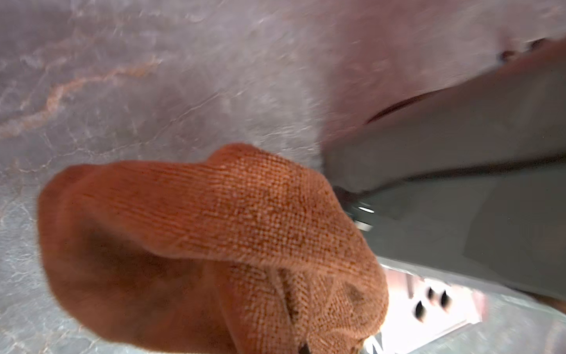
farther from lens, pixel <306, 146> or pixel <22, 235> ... Pixel <306, 146>.
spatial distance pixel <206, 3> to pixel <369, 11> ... 7.3 in.
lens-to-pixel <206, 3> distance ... 9.7 in.
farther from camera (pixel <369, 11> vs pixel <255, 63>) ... Pixel <369, 11>.
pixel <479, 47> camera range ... 15.5 in.
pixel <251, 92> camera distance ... 9.9 in.
